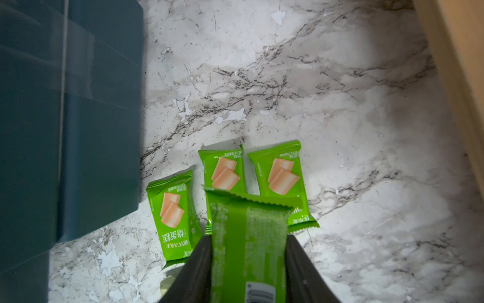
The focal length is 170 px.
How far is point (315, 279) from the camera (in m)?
0.066
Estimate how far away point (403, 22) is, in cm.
17.0
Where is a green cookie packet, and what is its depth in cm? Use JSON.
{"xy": [222, 162], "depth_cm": 16.7}
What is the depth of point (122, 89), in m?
0.154
